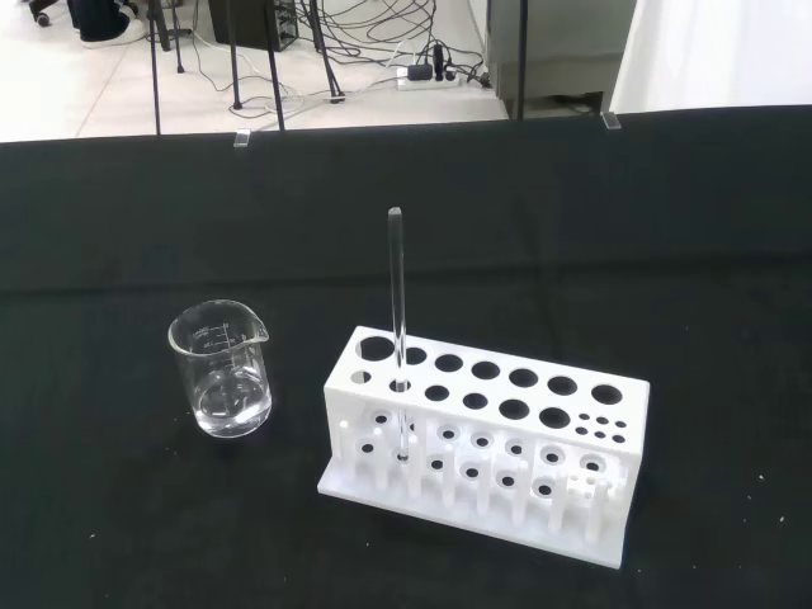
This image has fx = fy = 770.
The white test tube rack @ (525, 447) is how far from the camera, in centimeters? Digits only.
54.1
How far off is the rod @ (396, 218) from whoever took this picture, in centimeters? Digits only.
45.4
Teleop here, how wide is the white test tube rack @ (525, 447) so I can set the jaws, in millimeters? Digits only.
132
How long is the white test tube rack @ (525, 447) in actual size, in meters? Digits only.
0.226
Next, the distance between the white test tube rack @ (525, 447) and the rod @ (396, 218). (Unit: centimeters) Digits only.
19.5
